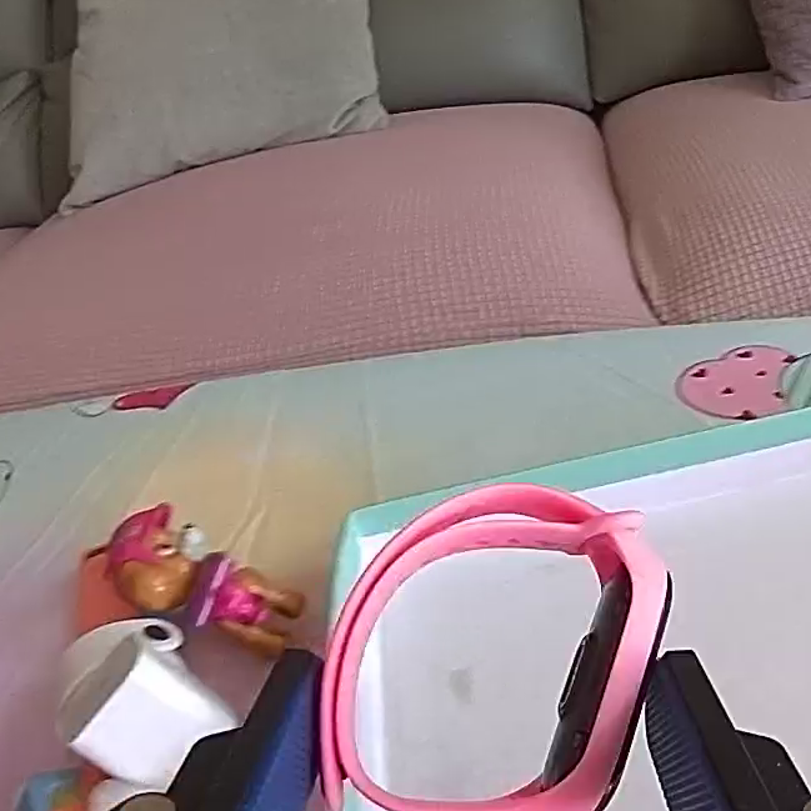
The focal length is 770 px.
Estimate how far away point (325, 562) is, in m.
0.302
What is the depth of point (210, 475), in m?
0.356
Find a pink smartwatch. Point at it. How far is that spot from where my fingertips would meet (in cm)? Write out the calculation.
Where the fingertips would meet: at (485, 677), depth ≈ 12.9 cm
Pink smartwatch: at (496, 516), depth ≈ 12.5 cm
Forward = object depth - fingertip depth = 12.5 - 12.9 = -0.4 cm
Right of the fingertips ≈ 0.2 cm
Down from the fingertips ≈ -2.8 cm
Straight-line distance = √(forward² + right² + down²) = √((-0.4)² + 0.2² + (-2.8)²) = 2.8 cm
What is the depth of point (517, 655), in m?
0.252
